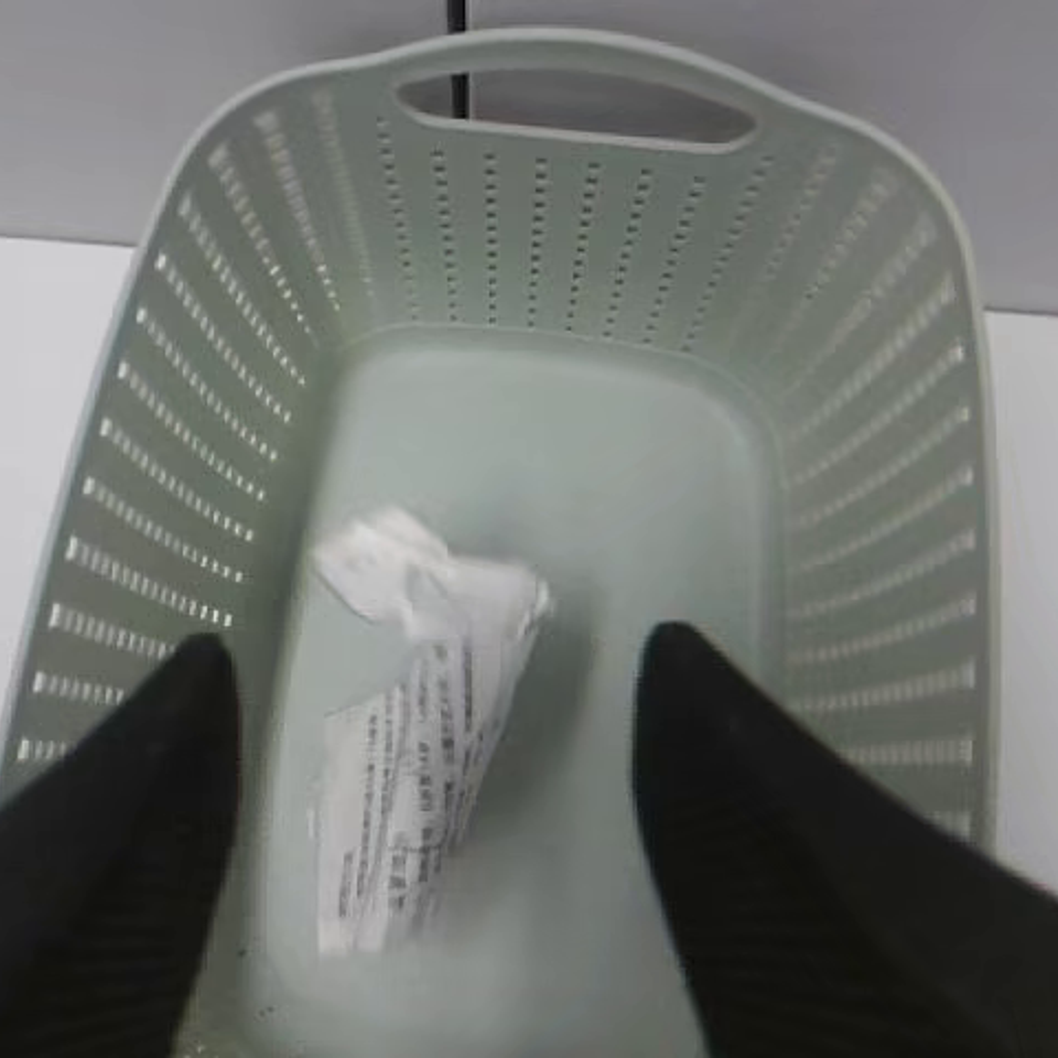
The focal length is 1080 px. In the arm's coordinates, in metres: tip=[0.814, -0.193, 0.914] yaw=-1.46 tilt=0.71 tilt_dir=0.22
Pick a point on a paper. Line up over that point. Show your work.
Paper: pixel (411, 750)
Spot straight below the gripper: (481, 758)
Error right in the picture ≈ -0.016 m
Error up in the picture ≈ 0.002 m
Picture right, in the arm's axes = (cos(yaw), sin(yaw)) = (cos(-1.46), sin(-1.46)) = (0.111, -0.994)
Picture up, in the arm's axes = (-sin(yaw), cos(yaw)) = (0.994, 0.111)
Move = error right · picture right + error up · picture up = -0.016 · (0.111, -0.994) + 0.002 · (0.994, 0.111) = (0.000, 0.016) m
New position = tip + move = (0.814, -0.193) + (0.000, 0.016) = (0.814, -0.177) m
Length of the move = √(0.000² + 0.016²) = 0.016 m
Lined up before the move (within 0.02 m)? 0.016 < 0.02, so yes
